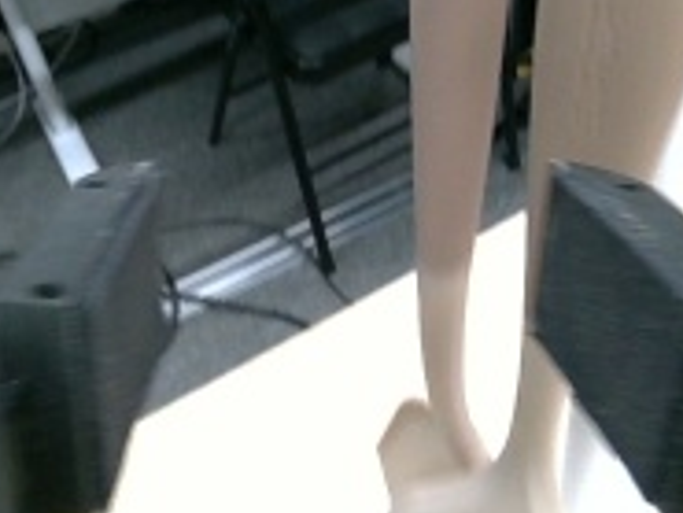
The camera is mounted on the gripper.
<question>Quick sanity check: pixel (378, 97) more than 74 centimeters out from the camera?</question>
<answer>Yes.</answer>
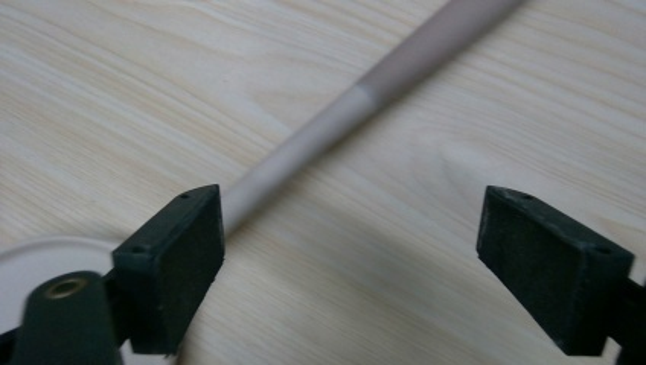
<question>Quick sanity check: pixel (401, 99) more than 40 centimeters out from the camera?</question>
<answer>No.</answer>
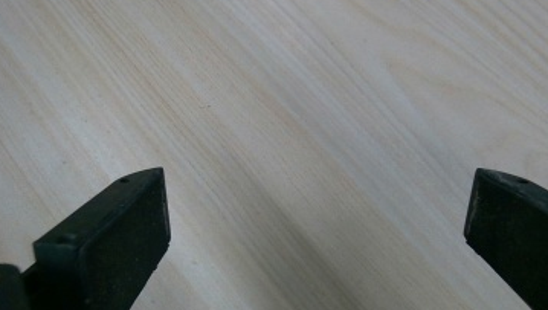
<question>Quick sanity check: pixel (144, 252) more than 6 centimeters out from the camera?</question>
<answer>Yes.</answer>
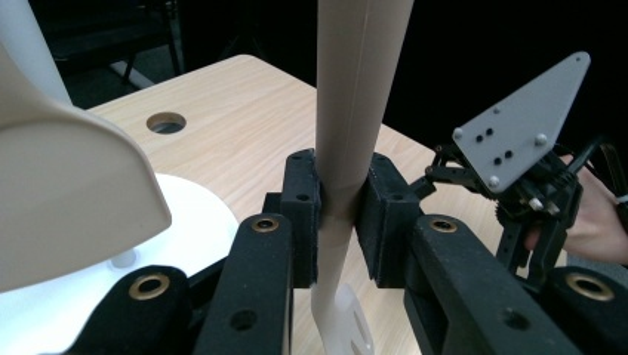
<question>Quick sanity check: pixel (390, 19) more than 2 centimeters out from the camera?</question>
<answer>Yes.</answer>
